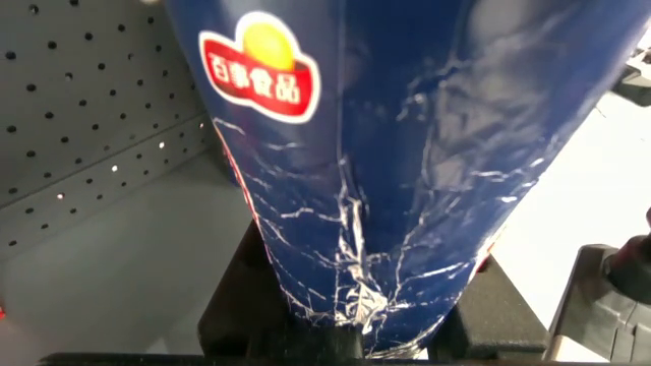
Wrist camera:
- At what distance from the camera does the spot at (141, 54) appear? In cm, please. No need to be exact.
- 28 cm.
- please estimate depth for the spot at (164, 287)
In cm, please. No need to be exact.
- 29 cm.
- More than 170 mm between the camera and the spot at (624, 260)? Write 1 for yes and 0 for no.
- 1
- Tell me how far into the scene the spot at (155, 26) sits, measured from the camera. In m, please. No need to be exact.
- 0.28 m.
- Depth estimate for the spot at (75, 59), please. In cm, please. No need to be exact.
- 24 cm.
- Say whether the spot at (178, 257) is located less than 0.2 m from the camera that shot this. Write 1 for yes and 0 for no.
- 0
